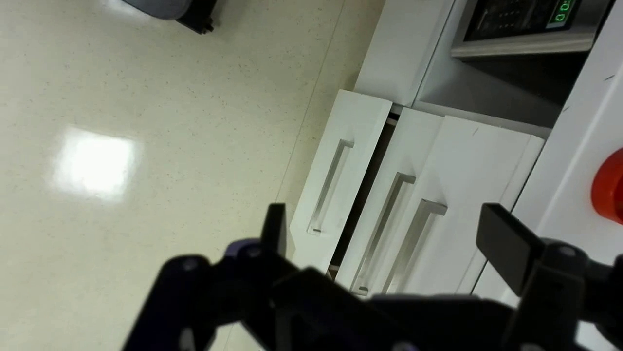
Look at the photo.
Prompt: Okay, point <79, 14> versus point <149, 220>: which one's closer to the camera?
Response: The nearer one is point <79, 14>.

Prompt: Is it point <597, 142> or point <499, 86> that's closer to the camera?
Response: Closer: point <597, 142>

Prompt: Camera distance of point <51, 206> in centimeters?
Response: Its depth is about 119.2 cm.

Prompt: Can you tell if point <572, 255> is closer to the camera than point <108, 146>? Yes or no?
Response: Yes.

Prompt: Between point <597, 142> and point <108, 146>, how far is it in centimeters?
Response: Around 125.7 cm, point to point.

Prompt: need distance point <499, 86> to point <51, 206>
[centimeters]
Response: It comes to 137.6 cm.

